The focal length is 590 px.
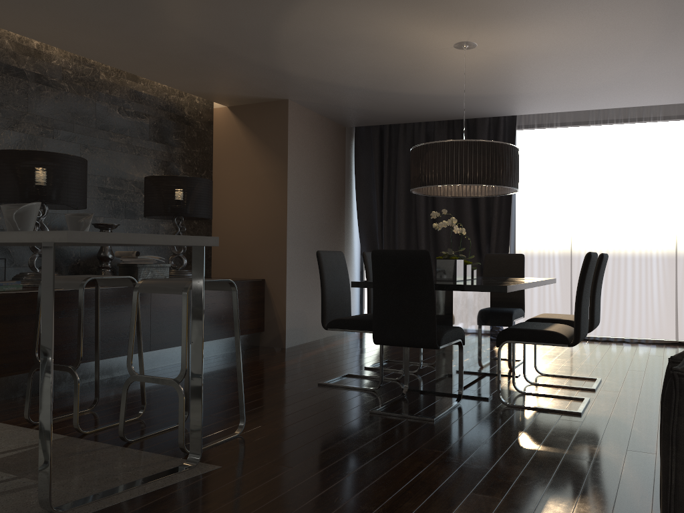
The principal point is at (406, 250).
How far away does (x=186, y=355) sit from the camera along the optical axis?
8.88 ft

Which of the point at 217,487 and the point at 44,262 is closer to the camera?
the point at 44,262

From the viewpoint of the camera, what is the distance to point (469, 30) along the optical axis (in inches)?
161

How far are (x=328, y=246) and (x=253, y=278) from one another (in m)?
1.04

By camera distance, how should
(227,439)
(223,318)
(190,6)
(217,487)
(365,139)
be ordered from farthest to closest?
(365,139), (223,318), (190,6), (227,439), (217,487)

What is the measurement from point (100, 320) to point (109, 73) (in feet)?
7.45

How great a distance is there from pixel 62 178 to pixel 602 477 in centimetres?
388

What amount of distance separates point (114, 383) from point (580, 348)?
431 centimetres

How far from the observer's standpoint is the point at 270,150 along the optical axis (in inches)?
236

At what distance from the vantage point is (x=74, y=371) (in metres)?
2.99

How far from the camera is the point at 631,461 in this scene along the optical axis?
2.68 meters

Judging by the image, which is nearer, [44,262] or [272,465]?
[44,262]

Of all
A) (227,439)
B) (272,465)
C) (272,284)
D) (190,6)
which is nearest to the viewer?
(272,465)

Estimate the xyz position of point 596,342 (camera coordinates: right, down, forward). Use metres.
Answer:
(2.11, 1.02, 6.52)

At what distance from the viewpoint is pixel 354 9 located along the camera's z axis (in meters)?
3.76

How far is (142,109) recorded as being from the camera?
5.46m

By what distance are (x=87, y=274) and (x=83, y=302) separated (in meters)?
2.19

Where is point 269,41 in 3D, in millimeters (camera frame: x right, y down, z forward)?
(-1006, -1541, 4319)

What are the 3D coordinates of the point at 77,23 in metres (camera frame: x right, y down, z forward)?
(-2.25, -1.56, 4.02)

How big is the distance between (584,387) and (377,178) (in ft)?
13.0

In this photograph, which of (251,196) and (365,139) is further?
(365,139)

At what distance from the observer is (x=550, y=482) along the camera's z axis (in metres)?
2.41

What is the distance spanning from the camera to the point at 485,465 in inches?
102
